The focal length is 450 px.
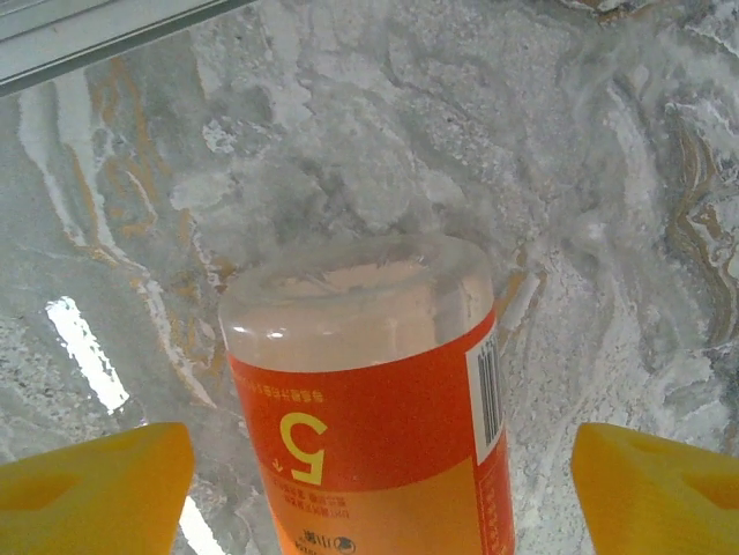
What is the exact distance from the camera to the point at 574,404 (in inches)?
6.16

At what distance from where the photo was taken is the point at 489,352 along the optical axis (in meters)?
0.086

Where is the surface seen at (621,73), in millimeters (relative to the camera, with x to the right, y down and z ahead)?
(77, -64, 140)

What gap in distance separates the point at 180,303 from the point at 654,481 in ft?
0.381

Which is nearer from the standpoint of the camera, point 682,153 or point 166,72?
point 166,72

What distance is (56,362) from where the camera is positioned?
0.407 feet

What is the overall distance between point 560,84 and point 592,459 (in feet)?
0.353

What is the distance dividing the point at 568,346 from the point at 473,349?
86mm

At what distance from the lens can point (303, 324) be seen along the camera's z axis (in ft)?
0.248

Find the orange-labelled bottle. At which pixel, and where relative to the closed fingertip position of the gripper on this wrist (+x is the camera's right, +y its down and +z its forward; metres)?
(370, 394), offset (-0.002, -0.016, -0.019)

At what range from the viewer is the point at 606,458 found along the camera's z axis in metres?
0.079

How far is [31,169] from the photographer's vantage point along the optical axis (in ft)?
0.379

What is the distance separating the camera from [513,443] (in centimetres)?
15.5

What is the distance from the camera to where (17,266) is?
0.119 metres

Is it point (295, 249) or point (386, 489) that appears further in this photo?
point (295, 249)

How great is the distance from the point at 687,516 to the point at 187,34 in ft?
0.470

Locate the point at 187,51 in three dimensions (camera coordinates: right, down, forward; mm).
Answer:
(-49, -59, 118)

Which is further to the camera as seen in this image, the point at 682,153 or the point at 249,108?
the point at 682,153
